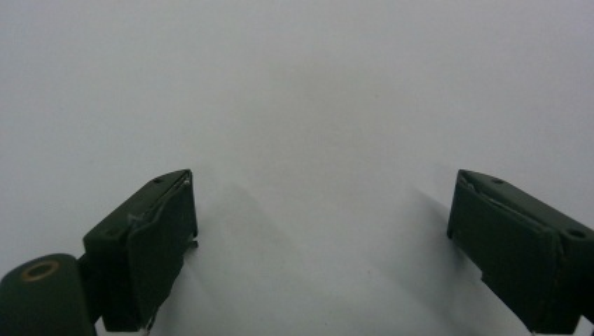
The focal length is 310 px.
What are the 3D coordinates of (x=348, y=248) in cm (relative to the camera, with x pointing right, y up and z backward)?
(1.7, -2.6, -9.8)

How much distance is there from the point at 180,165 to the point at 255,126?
3.2cm

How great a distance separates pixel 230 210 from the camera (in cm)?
10.4

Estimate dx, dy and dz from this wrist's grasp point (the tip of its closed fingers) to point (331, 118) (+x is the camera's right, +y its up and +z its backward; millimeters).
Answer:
(5, 26, -10)

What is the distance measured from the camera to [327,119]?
0.401 feet

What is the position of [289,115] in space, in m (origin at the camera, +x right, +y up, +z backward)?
(-0.003, 0.021, -0.123)

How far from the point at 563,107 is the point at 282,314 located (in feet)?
0.46

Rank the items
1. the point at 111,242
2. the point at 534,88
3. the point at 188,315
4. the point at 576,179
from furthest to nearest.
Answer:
the point at 534,88
the point at 576,179
the point at 188,315
the point at 111,242

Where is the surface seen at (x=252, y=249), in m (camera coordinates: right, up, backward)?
(-0.014, -0.026, -0.098)

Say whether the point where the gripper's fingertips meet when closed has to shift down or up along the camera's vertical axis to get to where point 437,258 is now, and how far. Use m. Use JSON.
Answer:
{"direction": "down", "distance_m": 0.022}

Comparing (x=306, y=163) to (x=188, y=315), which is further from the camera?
(x=306, y=163)

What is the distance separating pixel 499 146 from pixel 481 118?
0.045 ft

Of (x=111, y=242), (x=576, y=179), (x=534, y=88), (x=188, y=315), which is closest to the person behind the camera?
(x=111, y=242)

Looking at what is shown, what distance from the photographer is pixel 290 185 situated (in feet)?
0.36

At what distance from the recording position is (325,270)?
95 mm

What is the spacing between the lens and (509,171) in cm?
11.2

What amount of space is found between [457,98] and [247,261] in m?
0.11

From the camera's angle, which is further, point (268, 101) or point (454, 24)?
point (454, 24)

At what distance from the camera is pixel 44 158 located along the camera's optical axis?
4.51 inches

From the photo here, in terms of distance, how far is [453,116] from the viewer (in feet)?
0.40

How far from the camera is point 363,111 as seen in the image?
0.12 meters

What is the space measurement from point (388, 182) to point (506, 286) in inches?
1.94

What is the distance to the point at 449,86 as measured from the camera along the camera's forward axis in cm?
13.1

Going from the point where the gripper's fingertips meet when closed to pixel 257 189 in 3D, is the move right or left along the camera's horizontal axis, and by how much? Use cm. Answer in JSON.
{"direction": "left", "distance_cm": 2.3}

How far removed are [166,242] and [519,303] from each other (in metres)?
0.08

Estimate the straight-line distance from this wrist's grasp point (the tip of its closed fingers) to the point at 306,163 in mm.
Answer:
10

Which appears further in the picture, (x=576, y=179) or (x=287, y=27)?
(x=287, y=27)
